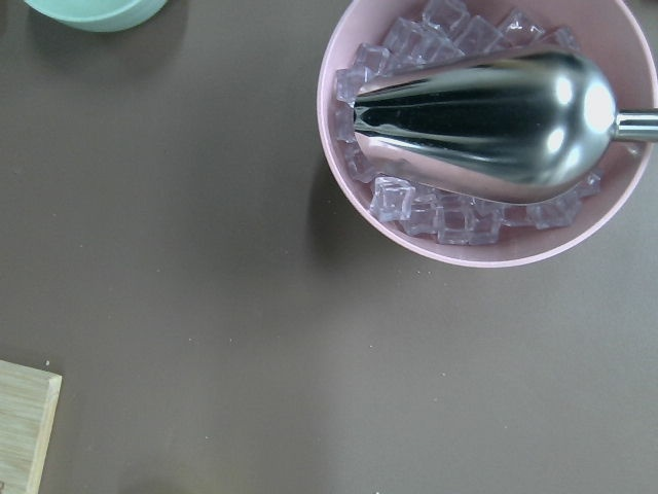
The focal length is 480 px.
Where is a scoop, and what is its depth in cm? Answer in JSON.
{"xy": [510, 126], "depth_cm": 26.8}
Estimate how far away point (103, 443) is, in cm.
38.0
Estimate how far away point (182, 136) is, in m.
0.390
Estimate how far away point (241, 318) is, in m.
0.381
